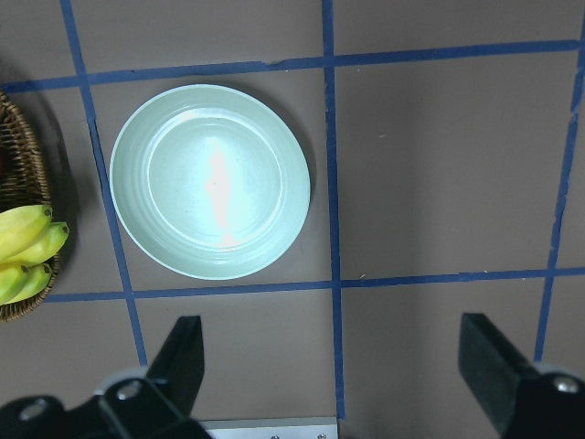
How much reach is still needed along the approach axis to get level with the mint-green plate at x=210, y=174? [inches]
11 inches.
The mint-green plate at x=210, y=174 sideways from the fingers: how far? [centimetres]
Left by 11 centimetres.
